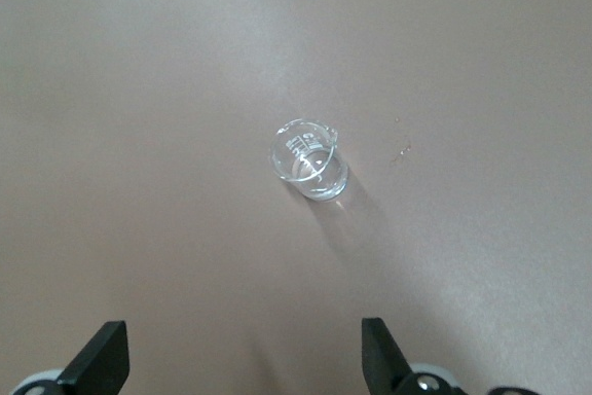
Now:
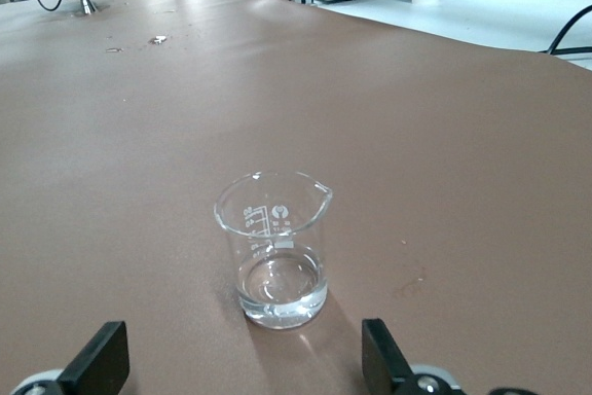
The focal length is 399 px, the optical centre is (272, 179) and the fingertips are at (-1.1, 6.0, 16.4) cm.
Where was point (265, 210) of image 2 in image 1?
[298, 137]
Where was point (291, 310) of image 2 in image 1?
[331, 192]
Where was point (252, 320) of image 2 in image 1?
[308, 197]
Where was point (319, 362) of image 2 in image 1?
[349, 216]
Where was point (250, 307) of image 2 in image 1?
[306, 191]
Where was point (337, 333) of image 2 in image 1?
[357, 197]
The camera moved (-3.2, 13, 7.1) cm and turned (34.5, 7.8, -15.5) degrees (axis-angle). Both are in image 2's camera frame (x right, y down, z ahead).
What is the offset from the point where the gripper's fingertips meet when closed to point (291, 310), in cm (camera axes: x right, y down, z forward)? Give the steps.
Match in image 1: (331, 192)
Lens distortion: small
With the camera's turn undone = (331, 192) rotated by (-34.5, -7.8, 15.5) degrees = (237, 481)
Disparity in y = 481 − 310 = 171 px
Pixels from centre = 481 − 179 = 302 px
Depth = (focal length × move down − pixels from centre × move ahead) / disparity = (399 × 13 − 302 × 7.1) / 171 = (5187 − 2144.2) / 171 = 3042.8 / 171 = 17.8 cm
Right of the camera = (x − centre x) × depth / focal length = (291 − 272) × 17.8 / 399 = 0.8 cm
Down from the camera = (y − centre y) × depth / focal length = (310 − 179) × 17.8 / 399 = 5.8 cm
From the fingertips = (right, down, depth) − fingertips = (0.8, 5.8, 17.8) − (-1.1, 6.0, 16.4) = (1.9, -0.2, 1.4) cm
Would the fingertips close on that exact spot? maybe
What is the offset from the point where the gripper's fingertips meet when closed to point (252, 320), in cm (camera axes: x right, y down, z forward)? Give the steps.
Match in image 1: (308, 197)
Lens distortion: small
With the camera's turn undone = (308, 197) rotated by (-34.5, -7.8, 15.5) degrees = (208, 481)
Disparity in y = 481 − 320 = 161 px
Pixels from centre = 481 − 179 = 302 px
Depth = (focal length × move down − pixels from centre × move ahead) / disparity = (399 × 13 − 302 × 7.1) / 161 = (5187 − 2144.2) / 161 = 3042.8 / 161 = 18.9 cm
Right of the camera = (x − centre x) × depth / focal length = (252 − 272) × 18.9 / 399 = -0.9 cm
Down from the camera = (y − centre y) × depth / focal length = (320 − 179) × 18.9 / 399 = 6.7 cm
From the fingertips = (right, down, depth) − fingertips = (-0.9, 6.7, 18.9) − (-1.1, 6.0, 16.4) = (0.2, 0.7, 2.5) cm
Would the fingertips close on that exact spot? no
